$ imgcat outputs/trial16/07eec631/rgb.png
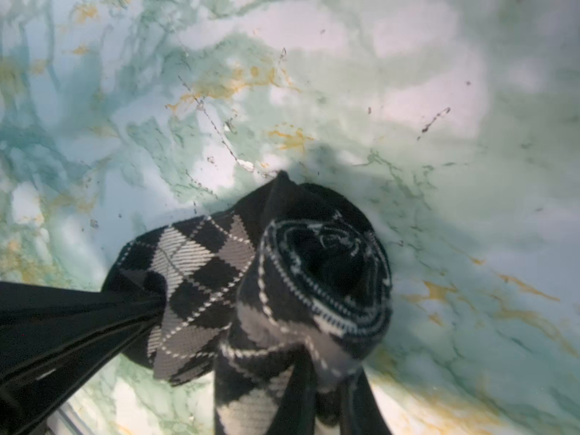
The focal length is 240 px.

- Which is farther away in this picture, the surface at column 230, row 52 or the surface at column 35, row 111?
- the surface at column 35, row 111
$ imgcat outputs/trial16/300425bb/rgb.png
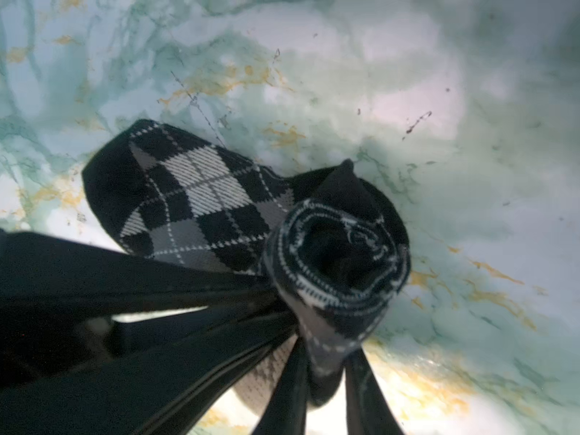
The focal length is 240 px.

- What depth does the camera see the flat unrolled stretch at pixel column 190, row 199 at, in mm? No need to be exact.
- approx. 134 mm
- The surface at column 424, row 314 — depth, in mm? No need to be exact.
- approx. 102 mm
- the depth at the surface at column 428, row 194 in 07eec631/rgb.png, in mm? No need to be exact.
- approx. 89 mm
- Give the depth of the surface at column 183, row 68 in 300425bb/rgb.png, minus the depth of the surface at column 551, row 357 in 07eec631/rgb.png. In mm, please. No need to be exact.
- 71 mm
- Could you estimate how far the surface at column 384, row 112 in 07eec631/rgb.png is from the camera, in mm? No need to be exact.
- approx. 94 mm
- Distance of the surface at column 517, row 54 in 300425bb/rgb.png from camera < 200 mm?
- yep
